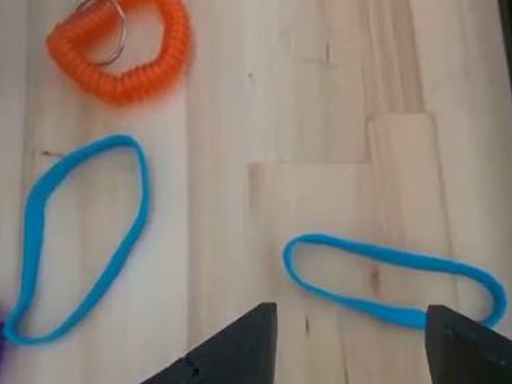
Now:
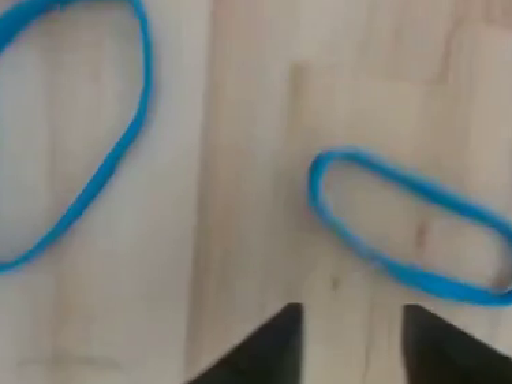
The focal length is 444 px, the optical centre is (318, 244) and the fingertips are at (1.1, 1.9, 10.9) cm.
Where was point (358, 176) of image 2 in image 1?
[314, 244]
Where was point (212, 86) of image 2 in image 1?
[191, 190]
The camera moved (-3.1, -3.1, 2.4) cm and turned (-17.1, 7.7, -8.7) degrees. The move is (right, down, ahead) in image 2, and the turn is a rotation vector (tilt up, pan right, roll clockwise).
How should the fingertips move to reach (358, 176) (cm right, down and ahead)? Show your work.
In image 1: (314, 244)
Lens distortion: small
Without the rotation = (314, 244) rotated by (17.1, -7.7, 8.7) degrees = (263, 102)
Disparity in x = 263 - 358 = -95 px
Pixels from centre = 263 - 318 = -55 px
Depth = (focal length * move right - pixels from centre * move ahead) / disparity = (444 * (-3.1) - (-55) * 2.4) / (-95) = (-1376.4 - (-132)) / (-95) = -1244.4 / (-95) = 13.1 cm
Right of the camera = (x - centre x) * depth / focal length = (358 - 318) * 13.1 / 444 = 1.2 cm
Down from the camera = (y - centre y) * depth / focal length = (176 - 244) * 13.1 / 444 = -2.0 cm
From the fingertips = (right, down, depth) - fingertips = (1.2, -2.0, 13.1) - (1.1, 1.9, 10.9) = (0.1, -3.9, 2.2) cm
If I closed now, would that point be between the fingertips? no
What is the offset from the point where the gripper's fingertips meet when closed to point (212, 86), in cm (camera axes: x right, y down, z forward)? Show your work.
In image 1: (191, 190)
Lens distortion: small
Without the rotation = (191, 190) rotated by (17.1, -7.7, 8.7) degrees = (129, 12)
Disparity in x = 129 - 212 = -83 px
Pixels from centre = 129 - 318 = -189 px
Depth = (focal length * move right - pixels from centre * move ahead) / disparity = (444 * (-3.1) - (-189) * 2.4) / (-83) = (-1376.4 - (-453.6)) / (-83) = -922.8 / (-83) = 11.1 cm
Right of the camera = (x - centre x) * depth / focal length = (212 - 318) * 11.1 / 444 = -2.6 cm
Down from the camera = (y - centre y) * depth / focal length = (86 - 244) * 11.1 / 444 = -3.9 cm
From the fingertips = (right, down, depth) - fingertips = (-2.6, -3.9, 11.1) - (1.1, 1.9, 10.9) = (-3.7, -5.8, 0.2) cm
If I closed now, would that point be between the fingertips? no
